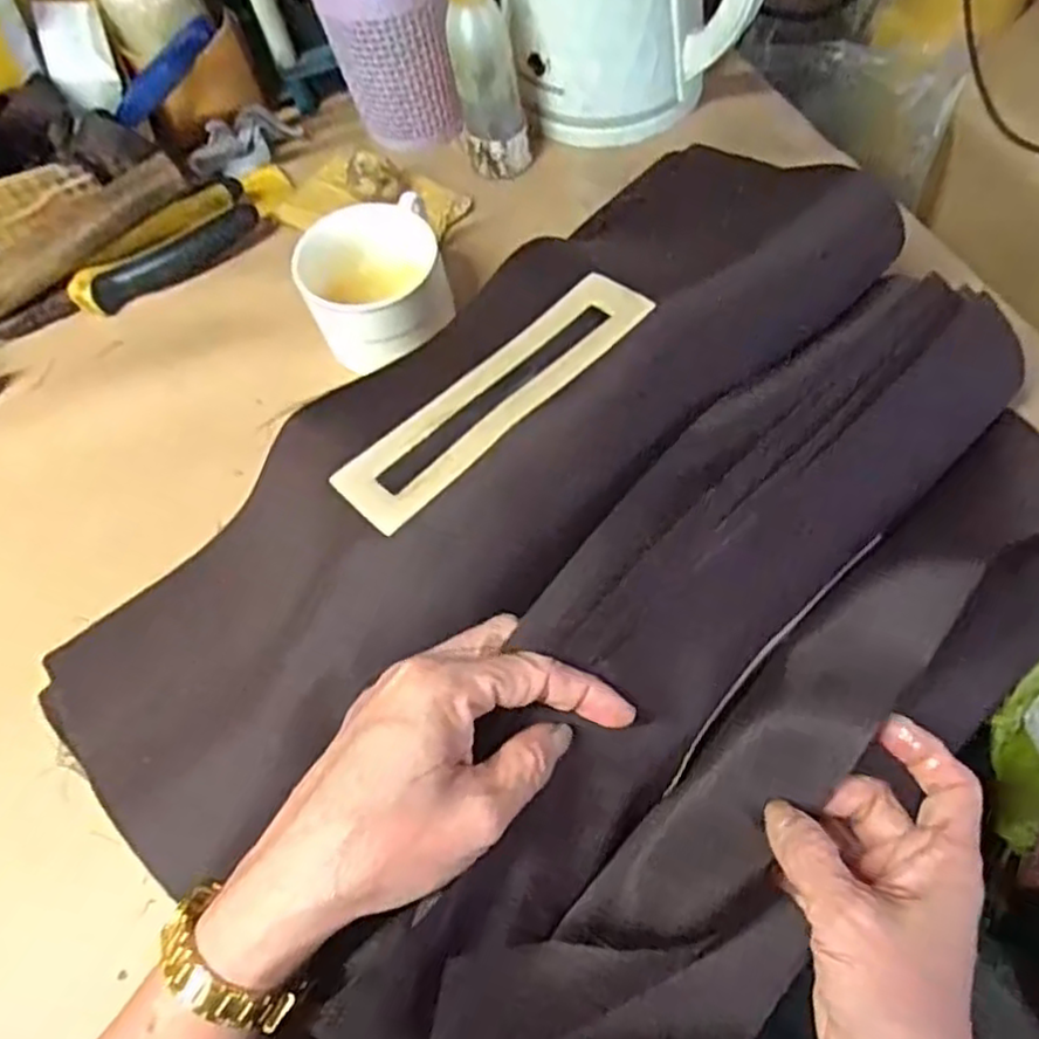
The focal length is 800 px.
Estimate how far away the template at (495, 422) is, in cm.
35.4
